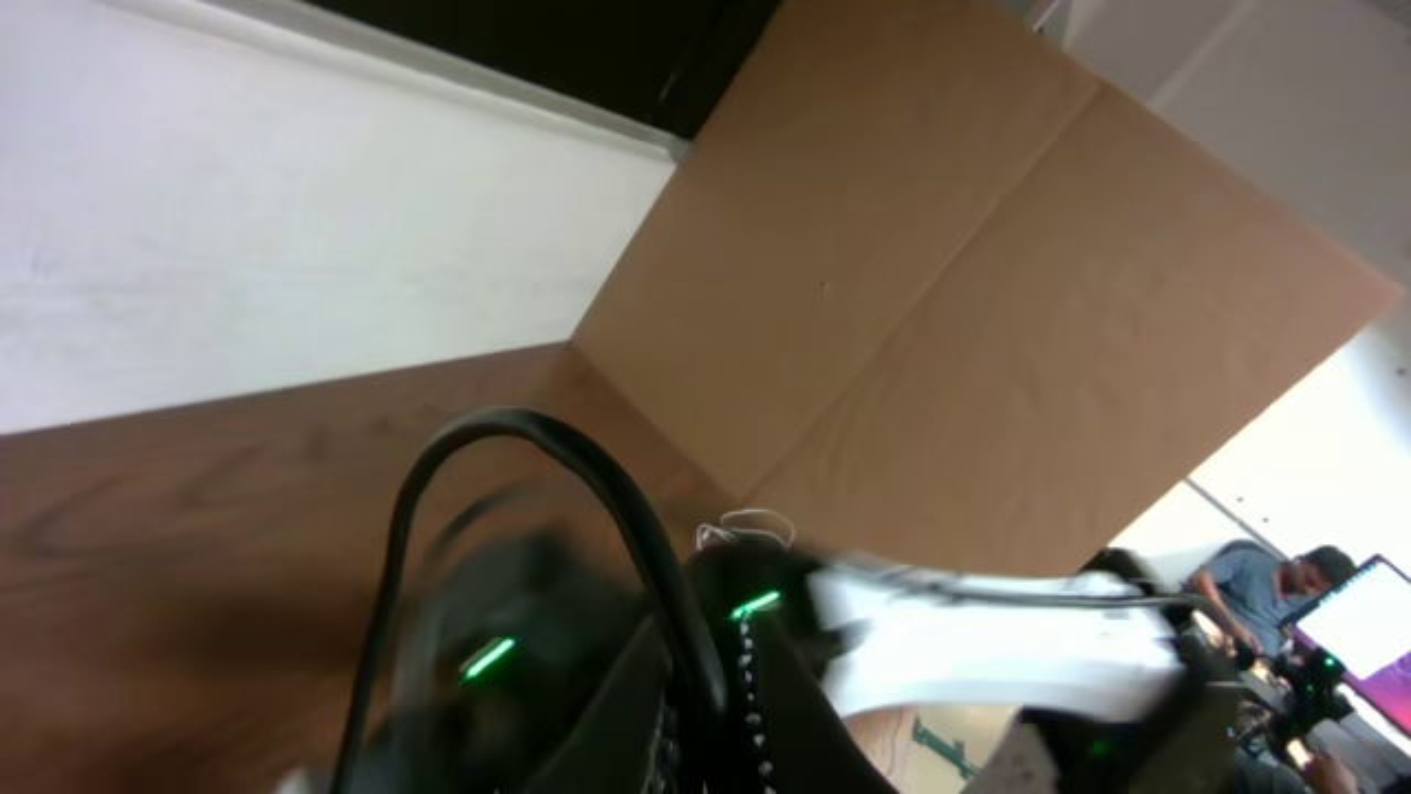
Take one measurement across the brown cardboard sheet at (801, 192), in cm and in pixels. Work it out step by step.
Physical size ~ 39.8 cm
Edge pixels: (712, 117), (921, 293)
Apparent size = sqrt((921 - 712)**2 + (293 - 117)**2) = 273 px
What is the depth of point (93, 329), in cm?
55.0
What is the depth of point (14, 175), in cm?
43.9
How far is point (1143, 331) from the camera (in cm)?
87.4
